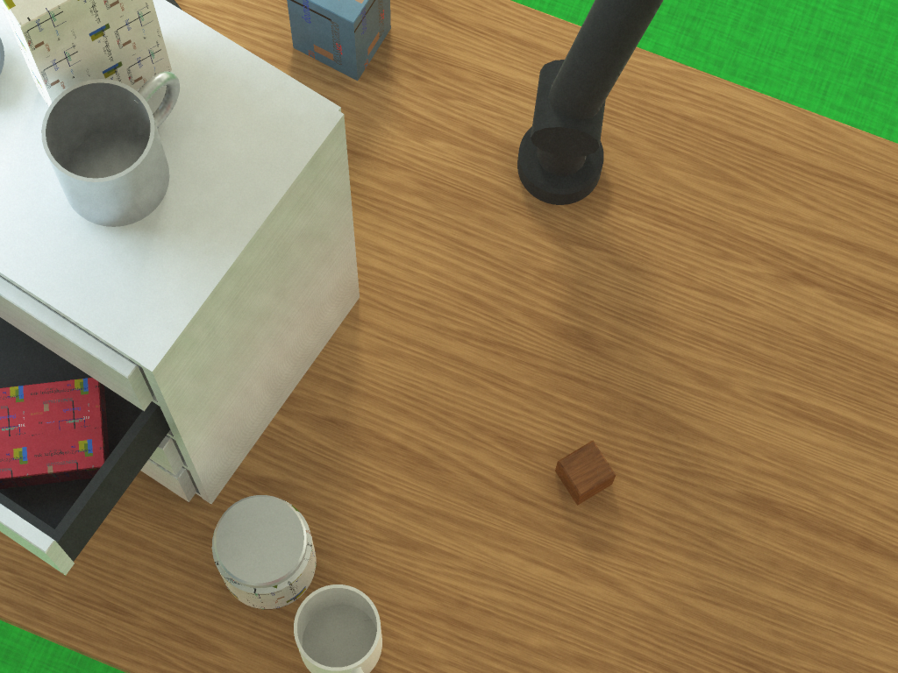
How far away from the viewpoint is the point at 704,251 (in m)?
1.850

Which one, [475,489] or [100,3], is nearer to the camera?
[100,3]

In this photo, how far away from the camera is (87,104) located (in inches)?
54.15

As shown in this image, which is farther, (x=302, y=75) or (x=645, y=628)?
(x=302, y=75)

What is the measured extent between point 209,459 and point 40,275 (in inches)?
12.68

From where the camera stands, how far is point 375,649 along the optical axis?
1.651m

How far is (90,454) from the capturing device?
152.2 centimetres

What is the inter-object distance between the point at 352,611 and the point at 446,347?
269mm

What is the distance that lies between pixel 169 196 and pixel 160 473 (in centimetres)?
36.8

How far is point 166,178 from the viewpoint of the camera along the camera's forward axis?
140.2cm

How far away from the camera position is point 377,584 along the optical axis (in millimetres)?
1741

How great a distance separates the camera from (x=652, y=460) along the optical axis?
178.3 centimetres

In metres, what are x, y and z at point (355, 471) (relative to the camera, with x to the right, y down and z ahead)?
(-0.088, 0.127, 1.774)

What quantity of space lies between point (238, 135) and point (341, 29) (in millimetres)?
412

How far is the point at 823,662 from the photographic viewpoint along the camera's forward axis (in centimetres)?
172.5

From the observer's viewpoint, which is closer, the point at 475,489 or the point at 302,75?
the point at 475,489

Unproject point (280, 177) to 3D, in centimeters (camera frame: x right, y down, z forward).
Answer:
(-12.6, -11.9, 141.8)

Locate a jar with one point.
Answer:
(264,552)
